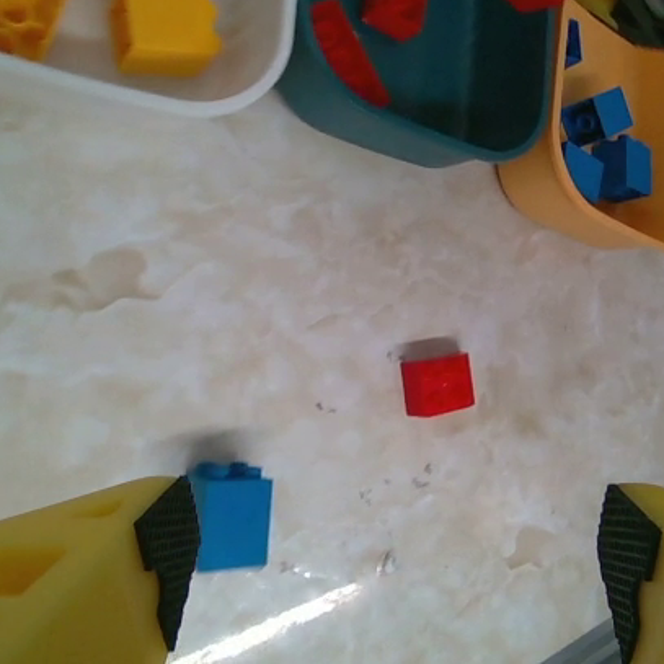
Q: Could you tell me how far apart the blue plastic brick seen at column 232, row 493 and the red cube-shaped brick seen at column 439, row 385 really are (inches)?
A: Best guess: 5.3 in.
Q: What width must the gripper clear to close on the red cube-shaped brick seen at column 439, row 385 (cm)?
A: Something like 4.2 cm.
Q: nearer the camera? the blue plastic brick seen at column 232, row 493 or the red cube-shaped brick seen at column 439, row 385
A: Looks like the blue plastic brick.
